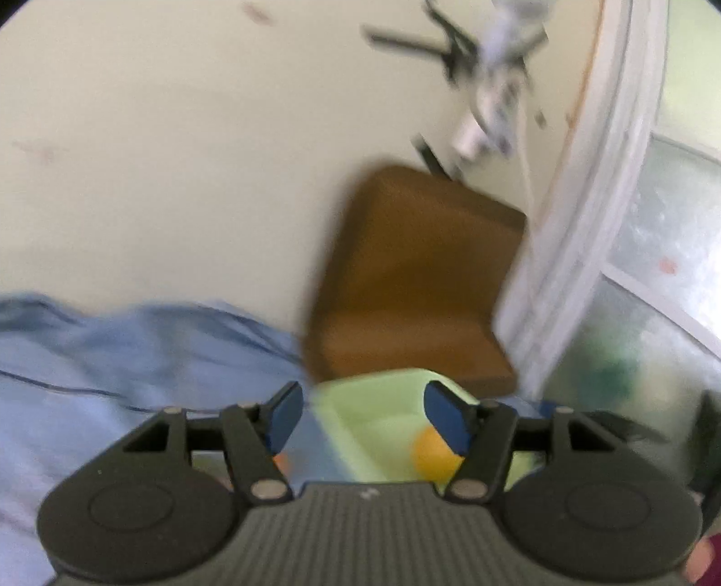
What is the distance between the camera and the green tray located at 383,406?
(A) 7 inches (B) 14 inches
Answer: (B) 14 inches
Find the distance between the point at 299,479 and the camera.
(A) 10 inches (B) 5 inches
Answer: (A) 10 inches
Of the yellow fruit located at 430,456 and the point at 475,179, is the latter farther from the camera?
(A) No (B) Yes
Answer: (B) Yes
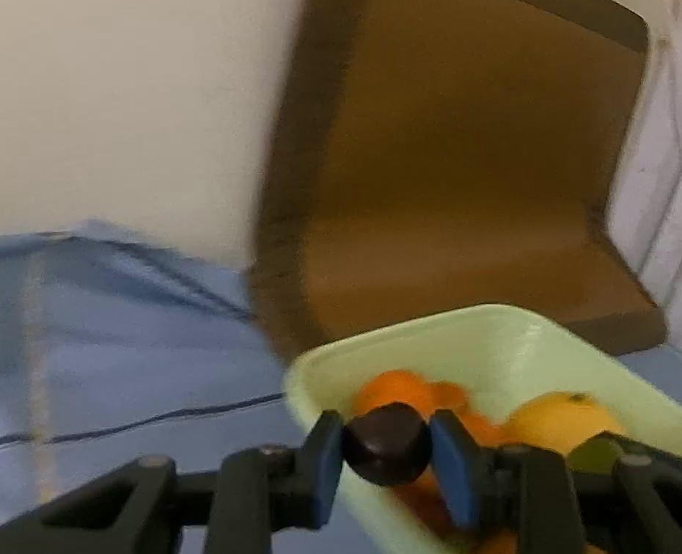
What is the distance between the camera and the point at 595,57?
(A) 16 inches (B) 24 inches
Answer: (A) 16 inches
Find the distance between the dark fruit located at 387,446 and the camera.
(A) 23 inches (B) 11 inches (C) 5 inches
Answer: (C) 5 inches
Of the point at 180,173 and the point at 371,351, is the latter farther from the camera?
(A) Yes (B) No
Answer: (B) No
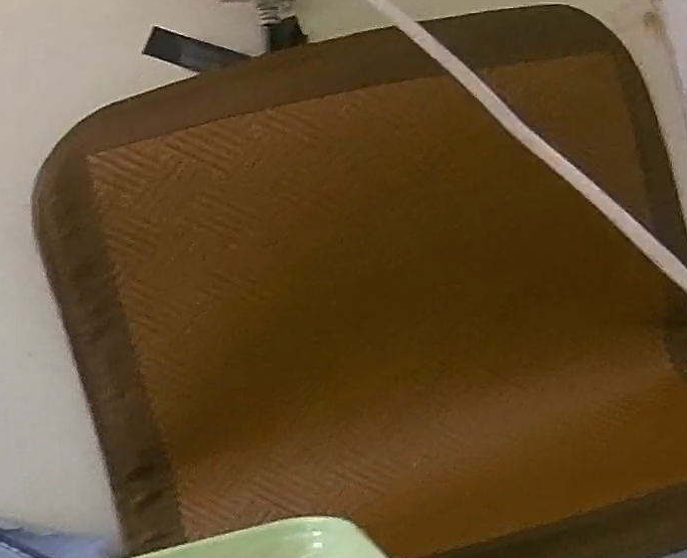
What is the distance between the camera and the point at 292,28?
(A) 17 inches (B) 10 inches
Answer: (A) 17 inches
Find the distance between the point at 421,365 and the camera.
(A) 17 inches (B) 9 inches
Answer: (A) 17 inches
